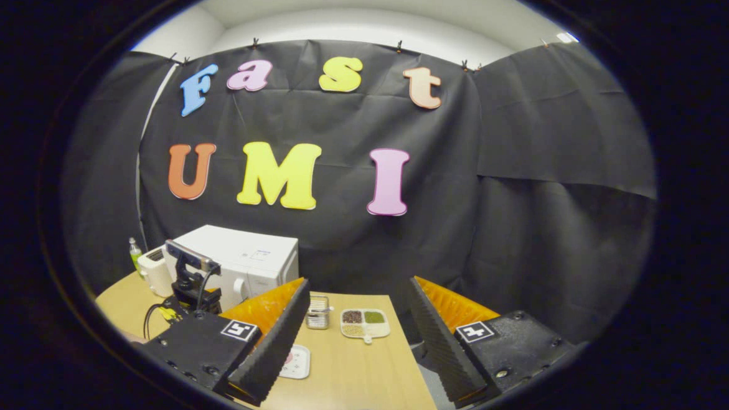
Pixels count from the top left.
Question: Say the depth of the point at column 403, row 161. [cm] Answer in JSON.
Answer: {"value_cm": 81.8}

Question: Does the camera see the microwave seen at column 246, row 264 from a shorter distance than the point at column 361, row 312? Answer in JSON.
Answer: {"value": true}

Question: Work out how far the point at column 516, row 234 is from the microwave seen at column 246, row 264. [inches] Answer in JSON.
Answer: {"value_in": 36.9}

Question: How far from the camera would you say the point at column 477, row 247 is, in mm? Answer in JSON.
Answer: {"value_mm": 826}

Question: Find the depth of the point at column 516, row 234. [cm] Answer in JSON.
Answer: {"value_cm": 61.6}

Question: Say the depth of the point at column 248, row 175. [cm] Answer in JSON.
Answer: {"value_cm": 74.1}

